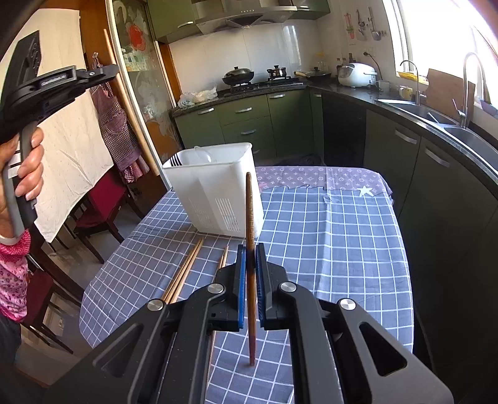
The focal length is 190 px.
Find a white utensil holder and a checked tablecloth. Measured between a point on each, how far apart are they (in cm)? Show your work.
White utensil holder: at (215, 193), depth ≈ 28.7 cm
Checked tablecloth: at (327, 248), depth ≈ 28.9 cm
Offset across the image ≈ 20.0 cm
Depth offset = 28.9 - 28.7 = 0.2 cm
Distance = √(offset across the image² + depth offset²) = √(20.0² + 0.2²) = 20.0 cm
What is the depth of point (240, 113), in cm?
160.1
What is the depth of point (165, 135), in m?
1.415
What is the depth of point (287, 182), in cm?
45.4
